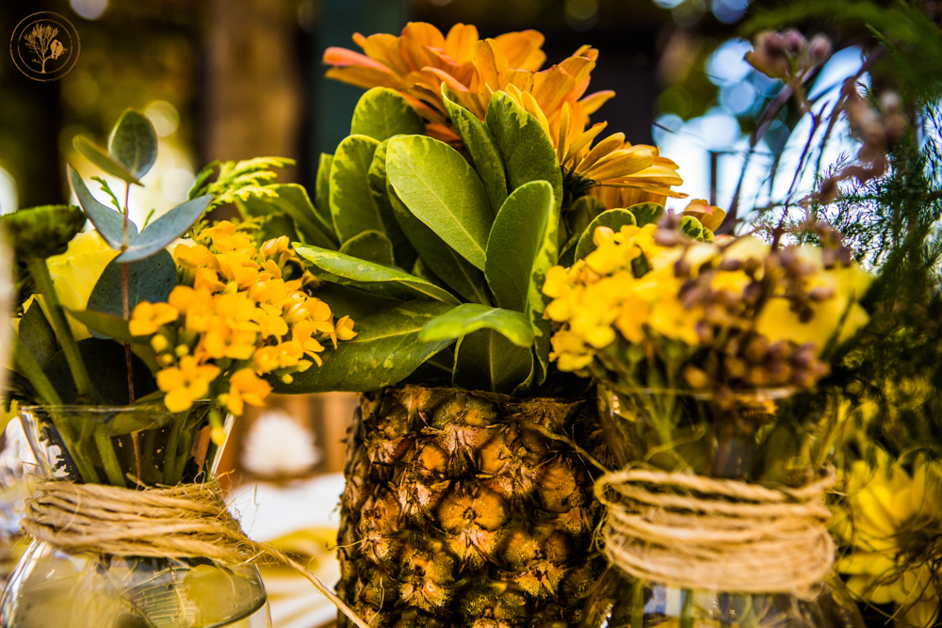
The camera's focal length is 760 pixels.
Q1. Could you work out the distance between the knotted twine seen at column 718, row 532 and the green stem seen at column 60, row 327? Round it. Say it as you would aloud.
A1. Nine inches

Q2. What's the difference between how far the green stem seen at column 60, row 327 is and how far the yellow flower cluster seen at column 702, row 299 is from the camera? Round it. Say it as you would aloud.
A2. Two inches

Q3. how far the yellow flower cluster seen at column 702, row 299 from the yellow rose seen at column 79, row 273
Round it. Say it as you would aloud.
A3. Nine inches

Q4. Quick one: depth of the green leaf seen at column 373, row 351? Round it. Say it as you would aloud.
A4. Twelve inches

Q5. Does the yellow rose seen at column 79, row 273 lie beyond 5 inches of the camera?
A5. Yes

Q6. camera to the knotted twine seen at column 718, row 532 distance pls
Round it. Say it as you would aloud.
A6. Nine inches

